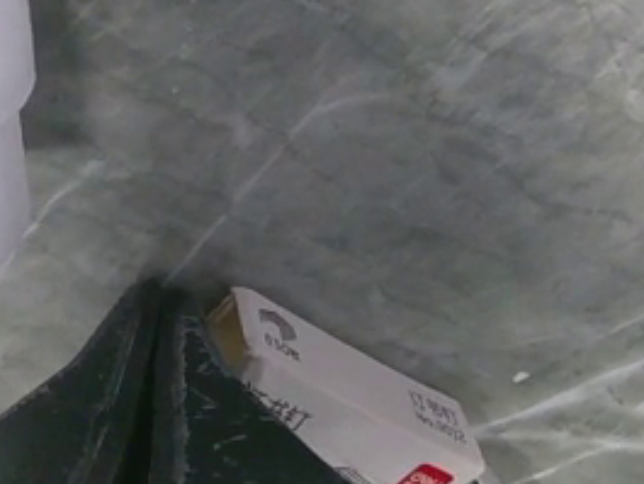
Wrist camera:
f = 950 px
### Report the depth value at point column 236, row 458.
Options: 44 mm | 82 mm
82 mm

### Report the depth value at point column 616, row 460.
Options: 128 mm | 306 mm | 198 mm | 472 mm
198 mm

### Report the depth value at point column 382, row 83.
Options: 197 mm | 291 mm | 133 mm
133 mm

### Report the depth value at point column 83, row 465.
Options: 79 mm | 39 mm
79 mm

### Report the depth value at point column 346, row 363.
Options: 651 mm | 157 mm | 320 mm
157 mm

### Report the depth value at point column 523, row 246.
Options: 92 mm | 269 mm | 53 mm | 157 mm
157 mm

